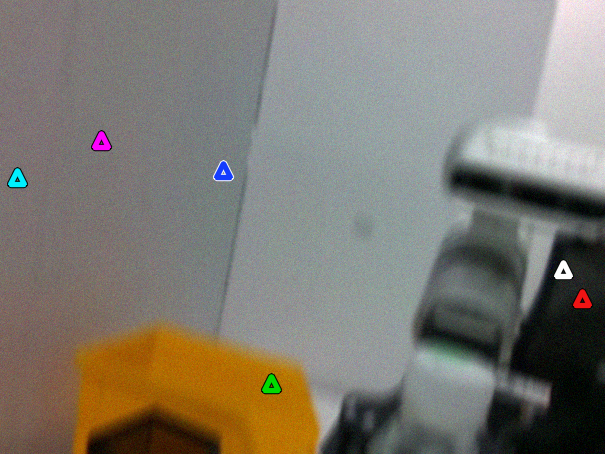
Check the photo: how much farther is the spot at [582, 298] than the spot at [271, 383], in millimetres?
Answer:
Roughly 1552 millimeters.
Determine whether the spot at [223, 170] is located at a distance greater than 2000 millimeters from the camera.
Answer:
No.
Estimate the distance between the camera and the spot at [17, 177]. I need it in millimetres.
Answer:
Roughly 492 millimeters.
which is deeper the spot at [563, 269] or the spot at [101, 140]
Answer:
The spot at [563, 269].
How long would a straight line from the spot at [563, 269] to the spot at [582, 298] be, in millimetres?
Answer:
Roughly 129 millimeters.
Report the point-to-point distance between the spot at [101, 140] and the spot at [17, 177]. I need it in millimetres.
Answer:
Roughly 106 millimeters.
